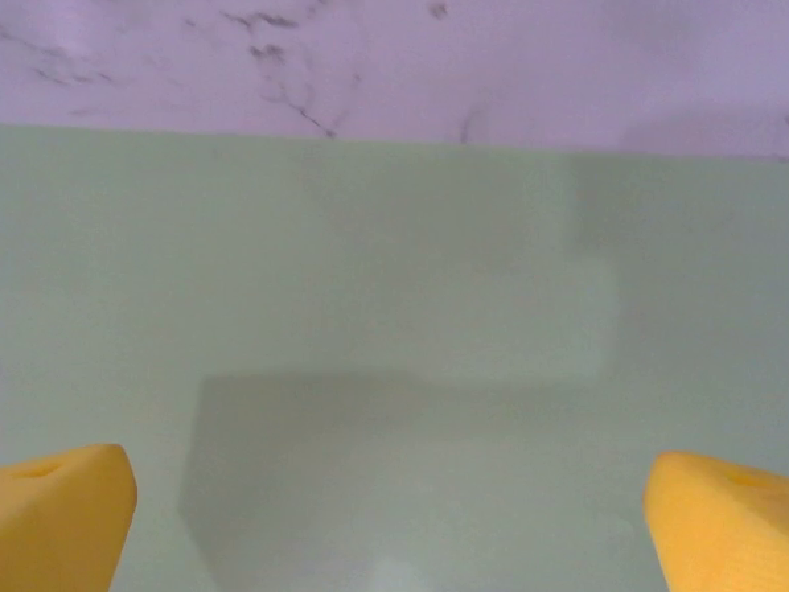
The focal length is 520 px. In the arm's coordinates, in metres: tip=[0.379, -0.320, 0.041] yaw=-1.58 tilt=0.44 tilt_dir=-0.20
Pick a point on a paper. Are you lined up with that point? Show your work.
Paper: pixel (393, 375)
Spot straight below the gripper: (379, 429)
Error right in the picture ≈ 0.003 m
Error up in the picture ≈ 0.013 m
Picture right, in the arm's axes = (cos(yaw), sin(yaw)) = (cos(-1.58), sin(-1.58)) = (-0.009, -1.000)
Picture up, in the arm's axes = (-sin(yaw), cos(yaw)) = (1.000, -0.009)
Move = error right × picture right + error up × picture up = 0.003 × (-0.009, -1.000) + 0.013 × (1.000, -0.009) = (0.013, -0.003) m
Goal = tip + move = (0.379, -0.320) + (0.013, -0.003) = (0.392, -0.323) m
Length of the move = √(0.013² + (-0.003)²) = 0.013 m
Lined up (within 0.02 m)? 0.013 < 0.02, so yes
